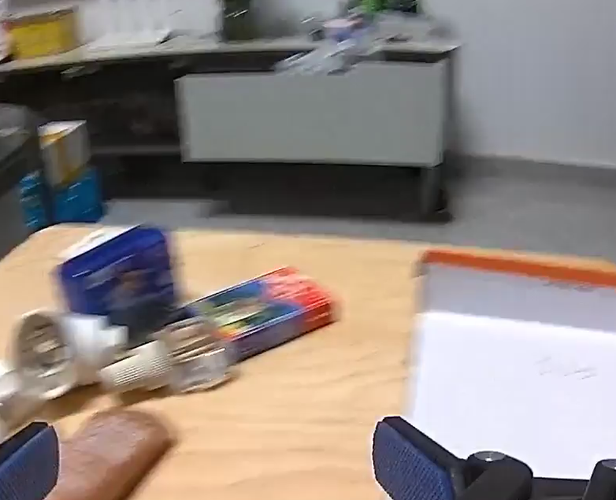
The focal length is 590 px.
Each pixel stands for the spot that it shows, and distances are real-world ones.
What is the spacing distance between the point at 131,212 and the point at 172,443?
4.290 ft

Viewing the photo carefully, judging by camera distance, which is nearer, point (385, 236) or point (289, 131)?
point (289, 131)

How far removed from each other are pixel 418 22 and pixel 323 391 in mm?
1378

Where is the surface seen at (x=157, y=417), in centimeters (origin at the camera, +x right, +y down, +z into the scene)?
(-8.3, 9.4, 31.0)

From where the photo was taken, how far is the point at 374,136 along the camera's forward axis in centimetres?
130.2

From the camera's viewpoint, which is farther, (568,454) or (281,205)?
(281,205)

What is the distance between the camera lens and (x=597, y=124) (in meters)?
1.574

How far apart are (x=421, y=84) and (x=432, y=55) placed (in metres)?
0.250

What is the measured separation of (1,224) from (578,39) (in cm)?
154.9

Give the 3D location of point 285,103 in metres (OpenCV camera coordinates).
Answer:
(-0.045, -0.333, 1.303)

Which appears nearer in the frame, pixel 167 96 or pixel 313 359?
pixel 313 359

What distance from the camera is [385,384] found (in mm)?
385

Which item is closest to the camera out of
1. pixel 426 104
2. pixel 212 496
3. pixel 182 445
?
pixel 212 496

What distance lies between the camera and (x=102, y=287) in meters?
0.361

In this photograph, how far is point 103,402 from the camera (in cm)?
33.5

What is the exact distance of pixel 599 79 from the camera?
4.974ft

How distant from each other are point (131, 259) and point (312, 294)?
0.450 feet

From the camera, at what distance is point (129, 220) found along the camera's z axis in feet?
4.927

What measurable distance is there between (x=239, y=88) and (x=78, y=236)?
0.835 m

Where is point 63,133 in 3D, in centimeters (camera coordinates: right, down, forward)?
(-56.2, -28.1, 126.3)

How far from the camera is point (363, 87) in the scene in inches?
49.74

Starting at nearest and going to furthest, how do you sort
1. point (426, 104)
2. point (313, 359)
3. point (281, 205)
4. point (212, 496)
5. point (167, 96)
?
point (212, 496)
point (313, 359)
point (426, 104)
point (167, 96)
point (281, 205)

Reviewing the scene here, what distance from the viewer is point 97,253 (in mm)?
365
